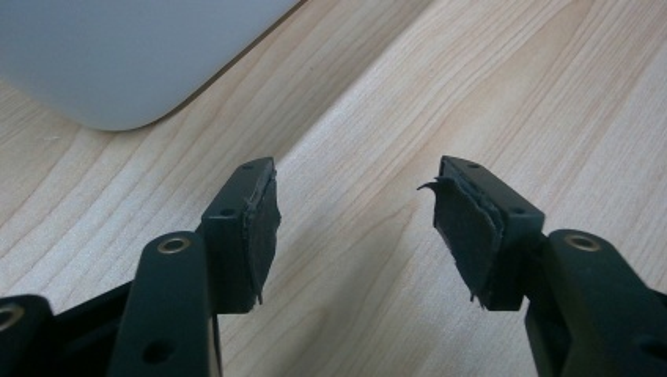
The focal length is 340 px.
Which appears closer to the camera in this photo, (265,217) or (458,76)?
(265,217)

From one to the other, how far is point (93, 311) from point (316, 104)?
102mm

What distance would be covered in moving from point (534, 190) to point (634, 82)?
7.4 centimetres

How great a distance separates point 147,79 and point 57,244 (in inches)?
2.63

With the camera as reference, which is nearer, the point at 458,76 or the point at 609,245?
the point at 609,245

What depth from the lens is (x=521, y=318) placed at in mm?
114

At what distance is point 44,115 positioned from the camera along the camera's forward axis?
135 mm

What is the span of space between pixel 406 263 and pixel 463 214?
0.04 meters

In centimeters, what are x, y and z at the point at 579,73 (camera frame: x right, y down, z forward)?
(10.7, -5.1, 14.8)

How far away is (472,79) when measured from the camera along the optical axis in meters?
0.15

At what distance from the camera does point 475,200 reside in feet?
0.27

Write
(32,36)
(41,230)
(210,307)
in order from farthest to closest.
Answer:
(41,230)
(32,36)
(210,307)

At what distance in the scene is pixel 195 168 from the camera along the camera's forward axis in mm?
129

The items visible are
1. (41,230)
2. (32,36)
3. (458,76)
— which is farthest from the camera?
(458,76)

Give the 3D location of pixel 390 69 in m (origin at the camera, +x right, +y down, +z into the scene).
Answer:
(0.024, -0.051, 0.146)

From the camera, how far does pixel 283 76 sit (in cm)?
14.4

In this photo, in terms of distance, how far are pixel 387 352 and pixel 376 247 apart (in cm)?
3.4

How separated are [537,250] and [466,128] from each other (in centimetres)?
7.5

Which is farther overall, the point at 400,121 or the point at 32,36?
the point at 400,121

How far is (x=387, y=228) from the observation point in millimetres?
123

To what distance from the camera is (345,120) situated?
138mm

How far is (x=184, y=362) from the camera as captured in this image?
0.155ft

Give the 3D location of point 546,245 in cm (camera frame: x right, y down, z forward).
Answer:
(4.5, 1.2, 7.1)
